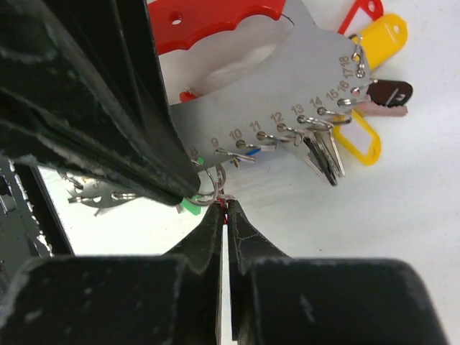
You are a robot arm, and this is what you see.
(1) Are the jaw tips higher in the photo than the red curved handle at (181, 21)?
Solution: No.
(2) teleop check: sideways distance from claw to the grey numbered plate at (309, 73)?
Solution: Taken left-right from the claw, the grey numbered plate at (309, 73) is located 38 millimetres right.
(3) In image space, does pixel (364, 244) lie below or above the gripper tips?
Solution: In the camera image, pixel (364, 244) is below the gripper tips.
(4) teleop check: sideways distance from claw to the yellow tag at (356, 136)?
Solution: Taken left-right from the claw, the yellow tag at (356, 136) is located 82 millimetres right.
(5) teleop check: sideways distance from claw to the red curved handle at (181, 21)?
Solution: Taken left-right from the claw, the red curved handle at (181, 21) is located 20 millimetres left.
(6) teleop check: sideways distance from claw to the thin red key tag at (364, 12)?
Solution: Taken left-right from the claw, the thin red key tag at (364, 12) is located 82 millimetres right.
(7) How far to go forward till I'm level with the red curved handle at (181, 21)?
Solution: Along the gripper's pointing direction, the red curved handle at (181, 21) lies ahead of the fingertips by 52 millimetres.
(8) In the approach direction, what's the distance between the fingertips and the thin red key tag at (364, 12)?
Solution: The thin red key tag at (364, 12) lies ahead of the gripper tips, along the gripper axis, by 97 millimetres.
